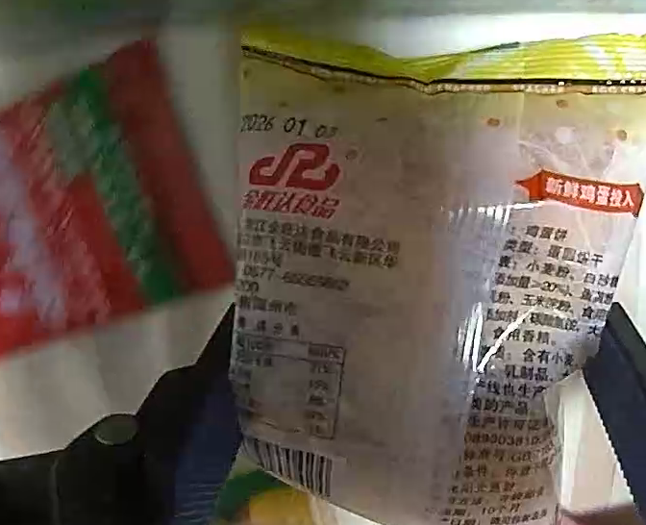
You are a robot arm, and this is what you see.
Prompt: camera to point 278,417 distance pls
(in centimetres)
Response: 10.1 cm

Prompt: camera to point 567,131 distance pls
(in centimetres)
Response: 8.6 cm

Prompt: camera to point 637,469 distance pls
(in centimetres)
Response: 8.0 cm

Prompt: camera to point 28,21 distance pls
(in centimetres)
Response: 9.8 cm

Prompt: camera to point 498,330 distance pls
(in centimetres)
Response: 9.3 cm

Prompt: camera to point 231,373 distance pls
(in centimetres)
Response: 10.1 cm

